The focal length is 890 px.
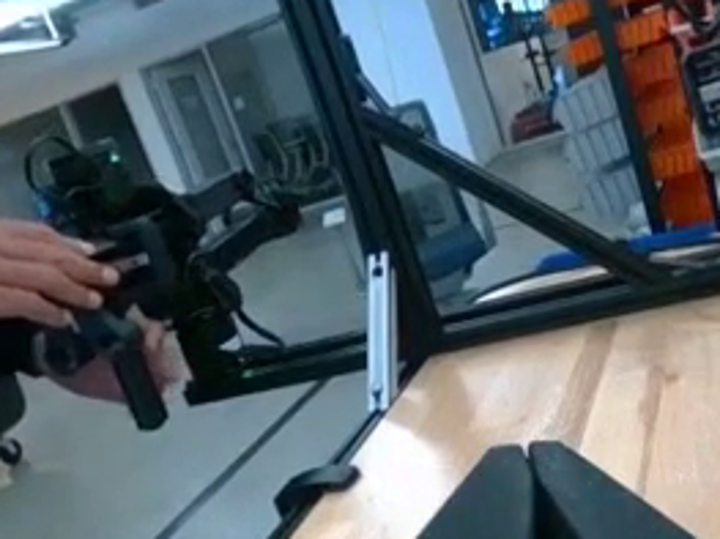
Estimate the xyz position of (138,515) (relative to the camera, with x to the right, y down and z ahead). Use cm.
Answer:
(-75.2, 84.4, 305.1)

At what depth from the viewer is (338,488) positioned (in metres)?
0.617

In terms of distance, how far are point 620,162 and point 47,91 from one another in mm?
3847

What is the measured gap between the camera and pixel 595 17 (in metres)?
2.695

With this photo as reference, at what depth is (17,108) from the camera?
5.498 meters

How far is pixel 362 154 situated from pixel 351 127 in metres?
0.025

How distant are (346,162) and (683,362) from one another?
0.343 meters

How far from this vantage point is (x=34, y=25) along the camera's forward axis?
5411mm

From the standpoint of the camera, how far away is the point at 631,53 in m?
2.666

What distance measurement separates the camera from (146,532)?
2.890 m

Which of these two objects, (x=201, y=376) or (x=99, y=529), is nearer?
(x=201, y=376)

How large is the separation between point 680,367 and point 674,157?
2.228 meters

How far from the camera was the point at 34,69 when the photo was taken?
547.4cm

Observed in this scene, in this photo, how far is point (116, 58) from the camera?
5.470 m

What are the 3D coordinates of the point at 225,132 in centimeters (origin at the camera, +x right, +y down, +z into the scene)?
(-79.6, -81.9, 551.7)

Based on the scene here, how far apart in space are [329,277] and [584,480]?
3.953 meters

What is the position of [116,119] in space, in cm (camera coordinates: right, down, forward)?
(-144.4, -89.2, 551.7)

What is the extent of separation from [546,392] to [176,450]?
3.117 metres

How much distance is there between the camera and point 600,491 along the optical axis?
8.6 centimetres
